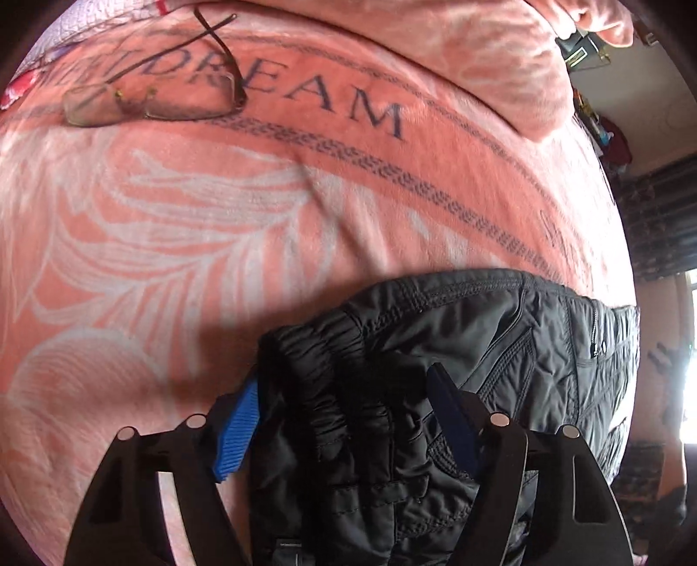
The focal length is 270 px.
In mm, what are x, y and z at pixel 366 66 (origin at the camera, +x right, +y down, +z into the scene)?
(15, -190, 162)

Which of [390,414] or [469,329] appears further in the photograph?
[469,329]

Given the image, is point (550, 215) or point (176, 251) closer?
point (176, 251)

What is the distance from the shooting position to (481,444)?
6.1 cm

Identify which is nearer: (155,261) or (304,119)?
(155,261)

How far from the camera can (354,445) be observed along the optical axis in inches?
3.93

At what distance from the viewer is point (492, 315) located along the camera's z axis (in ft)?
0.453

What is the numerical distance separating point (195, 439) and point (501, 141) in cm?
32.8

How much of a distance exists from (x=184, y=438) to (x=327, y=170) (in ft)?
0.454

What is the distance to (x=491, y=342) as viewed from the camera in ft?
0.452

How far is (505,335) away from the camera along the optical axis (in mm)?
144

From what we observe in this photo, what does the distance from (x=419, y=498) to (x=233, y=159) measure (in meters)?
0.192

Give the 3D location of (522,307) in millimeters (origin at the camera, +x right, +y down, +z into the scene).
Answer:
(119, 8, 155)

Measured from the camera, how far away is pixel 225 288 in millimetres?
108

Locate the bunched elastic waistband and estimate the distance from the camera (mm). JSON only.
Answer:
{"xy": [322, 374], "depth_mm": 102}

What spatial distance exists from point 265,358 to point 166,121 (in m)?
0.142

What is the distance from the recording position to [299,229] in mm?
125

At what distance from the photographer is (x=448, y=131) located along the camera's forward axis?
17.9 cm
